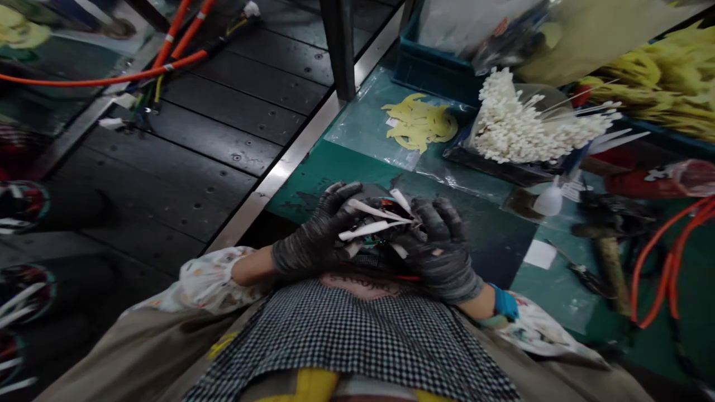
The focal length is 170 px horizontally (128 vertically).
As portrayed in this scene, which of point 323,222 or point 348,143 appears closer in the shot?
point 323,222

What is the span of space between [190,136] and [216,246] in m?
0.319

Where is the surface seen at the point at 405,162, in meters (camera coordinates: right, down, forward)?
(0.102, -0.107, 0.354)

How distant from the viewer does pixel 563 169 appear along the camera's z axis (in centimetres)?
30.4

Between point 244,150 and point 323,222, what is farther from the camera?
point 244,150

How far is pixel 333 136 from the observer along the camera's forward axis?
1.188ft

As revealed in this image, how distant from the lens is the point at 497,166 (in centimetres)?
32.7

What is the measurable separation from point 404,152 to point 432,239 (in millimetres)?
255

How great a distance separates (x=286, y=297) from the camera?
21.6cm

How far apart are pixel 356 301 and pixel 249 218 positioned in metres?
0.286

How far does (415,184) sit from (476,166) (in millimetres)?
127

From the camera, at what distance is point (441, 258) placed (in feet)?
0.650

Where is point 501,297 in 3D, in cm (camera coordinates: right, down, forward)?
(17.8, 15.4, 21.3)

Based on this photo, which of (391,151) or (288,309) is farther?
(391,151)

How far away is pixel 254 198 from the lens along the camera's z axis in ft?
1.178

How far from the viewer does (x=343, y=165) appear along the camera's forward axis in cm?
36.1

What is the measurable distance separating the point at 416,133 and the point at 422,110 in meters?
0.068

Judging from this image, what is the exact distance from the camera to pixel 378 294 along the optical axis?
0.227 m

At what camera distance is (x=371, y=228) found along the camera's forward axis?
8.33 inches

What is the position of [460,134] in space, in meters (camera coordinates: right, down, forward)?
(0.219, -0.186, 0.362)

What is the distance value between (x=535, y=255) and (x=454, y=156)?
30.1 centimetres
